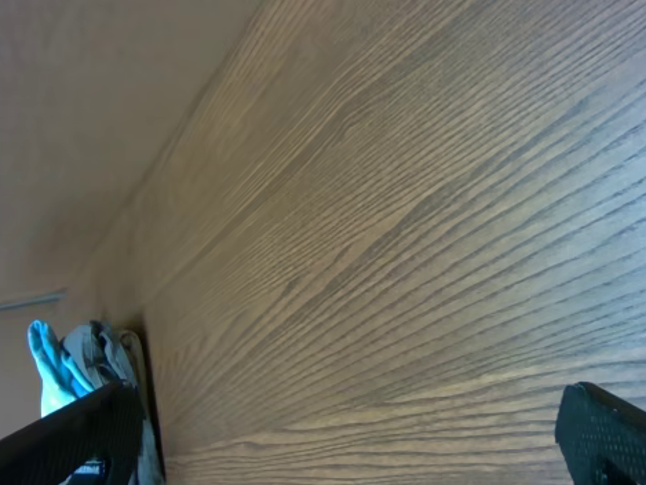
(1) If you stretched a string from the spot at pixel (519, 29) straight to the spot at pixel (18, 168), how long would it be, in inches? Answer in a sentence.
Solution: I'd say 21.9 inches.
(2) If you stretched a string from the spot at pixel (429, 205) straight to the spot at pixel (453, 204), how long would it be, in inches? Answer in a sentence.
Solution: I'd say 0.7 inches.
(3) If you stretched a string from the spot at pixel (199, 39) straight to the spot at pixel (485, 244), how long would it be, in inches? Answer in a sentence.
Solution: I'd say 13.8 inches.
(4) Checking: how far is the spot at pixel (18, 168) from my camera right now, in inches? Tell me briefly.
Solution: Estimated at 21.4 inches.
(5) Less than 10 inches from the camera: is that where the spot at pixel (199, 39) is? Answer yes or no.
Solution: No.
